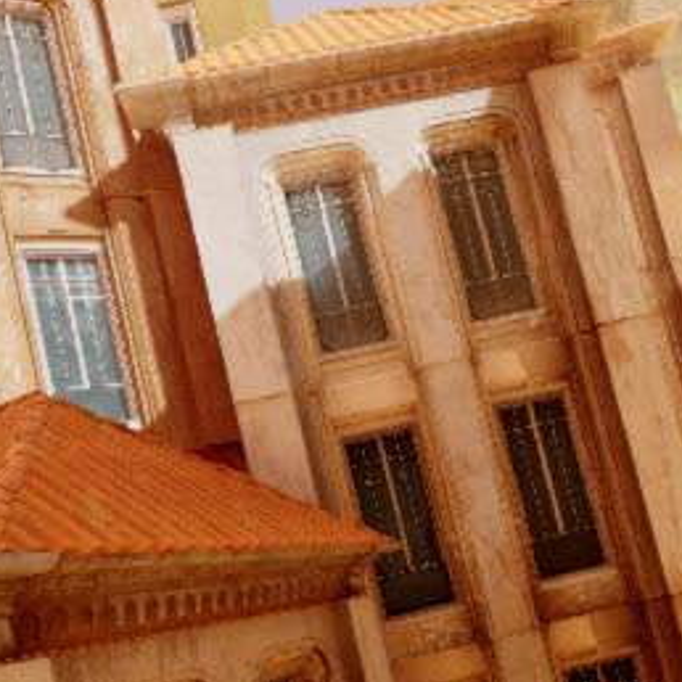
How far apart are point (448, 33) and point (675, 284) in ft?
21.9

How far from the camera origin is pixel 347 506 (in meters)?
11.4

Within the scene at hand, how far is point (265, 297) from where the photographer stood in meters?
12.0

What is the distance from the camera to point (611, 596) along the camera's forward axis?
436 inches

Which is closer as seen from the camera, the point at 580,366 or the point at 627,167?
the point at 580,366

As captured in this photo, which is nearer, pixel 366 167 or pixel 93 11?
pixel 366 167

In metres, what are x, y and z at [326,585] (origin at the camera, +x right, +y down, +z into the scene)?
(-0.16, 2.79, 9.26)

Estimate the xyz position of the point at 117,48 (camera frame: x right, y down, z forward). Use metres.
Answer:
(-3.23, -4.09, 14.15)

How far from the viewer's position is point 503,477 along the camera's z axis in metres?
11.5

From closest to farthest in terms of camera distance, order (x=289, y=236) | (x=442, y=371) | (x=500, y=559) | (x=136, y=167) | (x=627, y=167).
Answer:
1. (x=500, y=559)
2. (x=442, y=371)
3. (x=289, y=236)
4. (x=136, y=167)
5. (x=627, y=167)

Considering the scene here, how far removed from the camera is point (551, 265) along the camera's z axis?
41.1 feet

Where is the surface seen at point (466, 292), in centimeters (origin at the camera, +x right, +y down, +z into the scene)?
(187, -61, 1275)

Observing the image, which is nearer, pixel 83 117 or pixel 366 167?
pixel 366 167

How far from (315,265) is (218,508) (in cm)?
570

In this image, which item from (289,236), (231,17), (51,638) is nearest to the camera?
(51,638)

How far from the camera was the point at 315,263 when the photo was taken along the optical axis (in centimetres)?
1288

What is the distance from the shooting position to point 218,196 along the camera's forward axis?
1246 cm

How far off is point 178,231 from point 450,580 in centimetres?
650

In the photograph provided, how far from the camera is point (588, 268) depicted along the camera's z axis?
12.1 m

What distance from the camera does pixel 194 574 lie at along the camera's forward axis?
22.4 ft

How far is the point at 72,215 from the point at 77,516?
8.06 meters

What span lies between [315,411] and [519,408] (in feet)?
9.69

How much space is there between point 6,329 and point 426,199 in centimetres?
602
